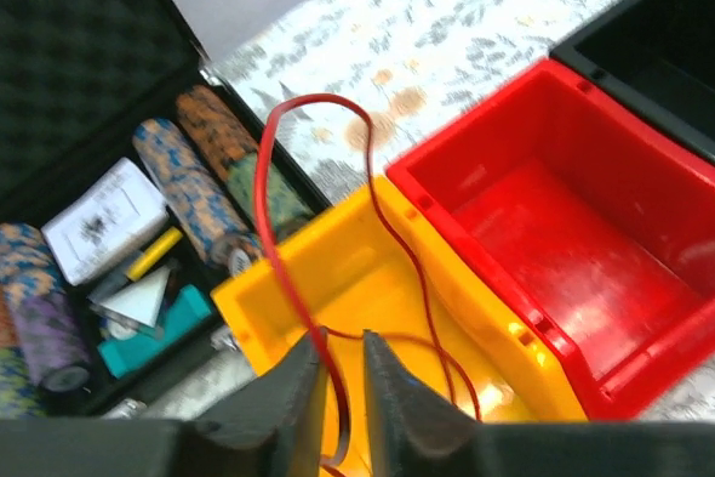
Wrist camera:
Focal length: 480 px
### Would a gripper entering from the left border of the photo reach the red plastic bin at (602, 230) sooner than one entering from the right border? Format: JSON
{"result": "no"}

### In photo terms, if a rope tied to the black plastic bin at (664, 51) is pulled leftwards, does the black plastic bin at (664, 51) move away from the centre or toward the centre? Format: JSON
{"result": "toward the centre"}

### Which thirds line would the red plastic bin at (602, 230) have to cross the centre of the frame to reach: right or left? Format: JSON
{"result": "left"}

